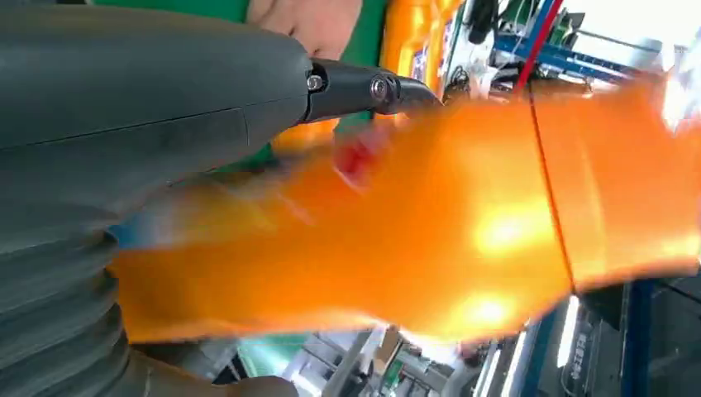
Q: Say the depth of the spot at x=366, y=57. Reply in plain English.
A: Relative to the camera, the spot at x=366, y=57 sits at a depth of 18.4in.
